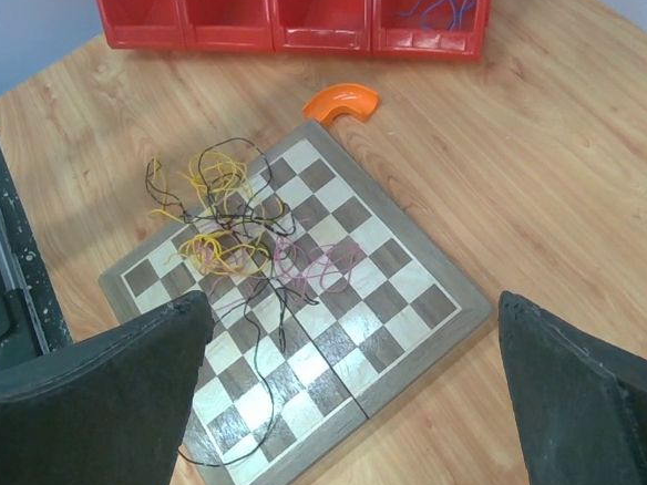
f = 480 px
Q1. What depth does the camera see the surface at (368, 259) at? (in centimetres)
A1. 44.8

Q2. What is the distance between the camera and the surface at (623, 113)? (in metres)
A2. 0.464

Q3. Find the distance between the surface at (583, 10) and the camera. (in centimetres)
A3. 52.5

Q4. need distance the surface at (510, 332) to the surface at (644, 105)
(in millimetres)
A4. 466

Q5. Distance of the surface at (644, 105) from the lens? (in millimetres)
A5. 461

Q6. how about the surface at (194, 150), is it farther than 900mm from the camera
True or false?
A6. False

